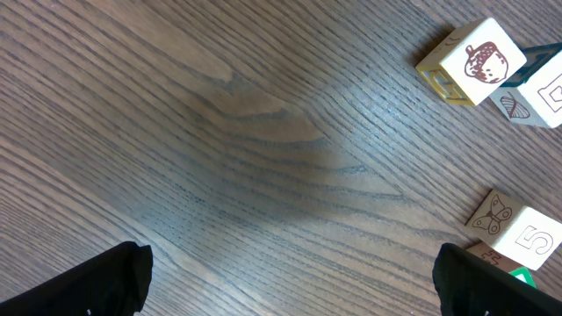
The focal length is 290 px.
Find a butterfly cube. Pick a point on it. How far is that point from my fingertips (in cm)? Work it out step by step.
Where the fingertips would meet: at (280, 260), depth ≈ 9.5 cm
Butterfly cube: at (520, 232), depth ≈ 15.9 cm
Ahead = object depth - fingertip depth = 15.9 - 9.5 = 6.4 cm
Right of the fingertips ≈ 13.4 cm
Down from the fingertips ≈ 0.7 cm
Distance = √(ahead² + right² + down²) = √(6.4² + 13.4² + 0.7²) = 14.9 cm
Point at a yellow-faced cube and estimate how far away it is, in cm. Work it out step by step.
Location: (477, 57)
Edges: (447, 36), (495, 89)
Size in pixels = √((495 - 447)² + (89 - 36)²) = 72 px
Real size ≈ 3.7 cm
Distance = focal length × real size / size in pixels = 290 × 3.7 / 72 = 14.9 cm
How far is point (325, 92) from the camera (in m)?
0.173
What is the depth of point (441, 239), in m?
0.194
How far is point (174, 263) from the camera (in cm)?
20.3
